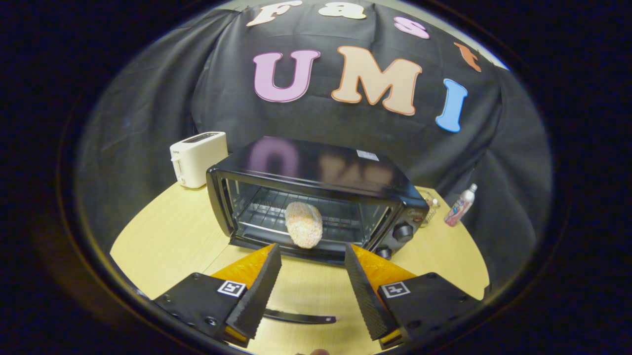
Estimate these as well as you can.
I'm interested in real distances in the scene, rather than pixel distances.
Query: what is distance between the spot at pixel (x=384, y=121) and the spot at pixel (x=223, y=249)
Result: roughly 69.9 centimetres
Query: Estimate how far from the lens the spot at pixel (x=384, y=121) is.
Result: roughly 56.0 centimetres
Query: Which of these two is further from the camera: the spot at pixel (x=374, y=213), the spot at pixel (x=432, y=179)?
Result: the spot at pixel (x=432, y=179)
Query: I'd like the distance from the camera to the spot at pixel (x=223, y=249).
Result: roughly 26.5 centimetres
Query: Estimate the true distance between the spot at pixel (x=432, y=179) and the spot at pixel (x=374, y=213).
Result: roughly 62.9 centimetres
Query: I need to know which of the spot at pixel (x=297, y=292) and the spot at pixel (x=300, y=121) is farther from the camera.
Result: the spot at pixel (x=300, y=121)
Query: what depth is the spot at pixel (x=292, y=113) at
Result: roughly 59.4 centimetres
